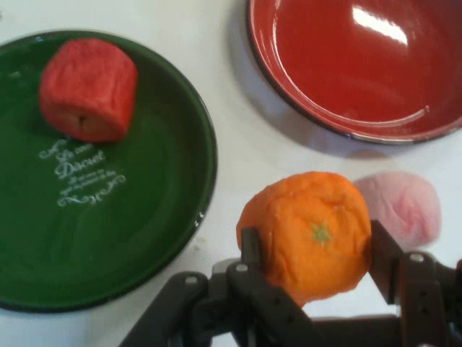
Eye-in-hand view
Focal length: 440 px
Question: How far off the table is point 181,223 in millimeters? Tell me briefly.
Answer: Measured up from the table, point 181,223 is at 22mm.

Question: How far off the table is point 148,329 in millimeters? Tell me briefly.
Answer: Point 148,329 is 234mm above the table.

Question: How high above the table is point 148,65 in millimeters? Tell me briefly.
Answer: Measured up from the table, point 148,65 is at 29mm.

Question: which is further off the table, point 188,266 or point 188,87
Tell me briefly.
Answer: The one that's higher is point 188,87.

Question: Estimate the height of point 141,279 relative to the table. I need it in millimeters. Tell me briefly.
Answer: Point 141,279 is 32mm above the table.

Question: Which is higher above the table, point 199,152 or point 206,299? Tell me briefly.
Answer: The one that's higher is point 206,299.

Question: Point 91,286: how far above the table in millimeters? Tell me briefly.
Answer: Relative to the table, the height of point 91,286 is 16mm.

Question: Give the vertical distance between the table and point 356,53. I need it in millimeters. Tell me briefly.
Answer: Measured up from the table, point 356,53 is at 0mm.

